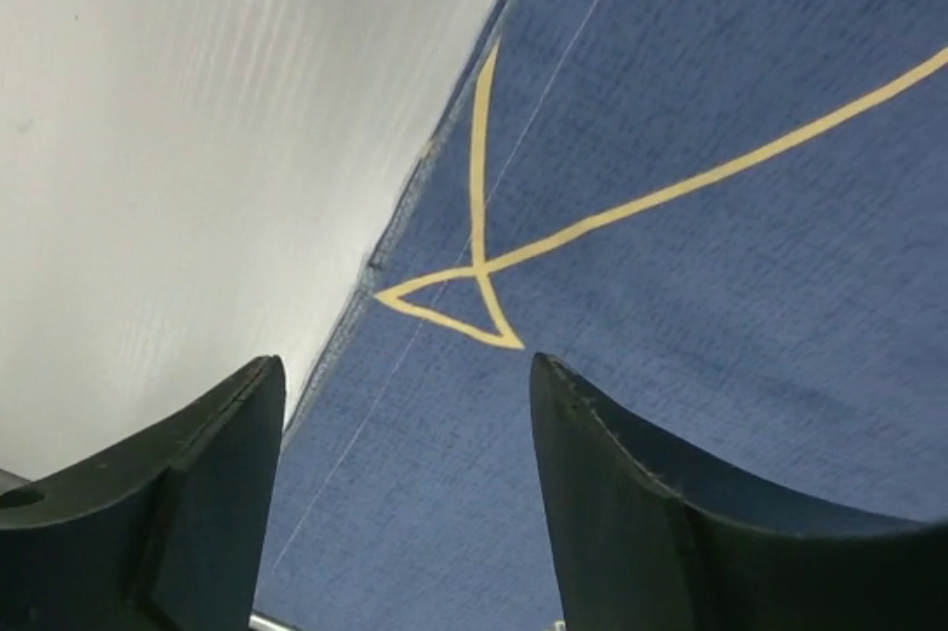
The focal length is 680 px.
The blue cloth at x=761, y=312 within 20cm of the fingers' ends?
Yep
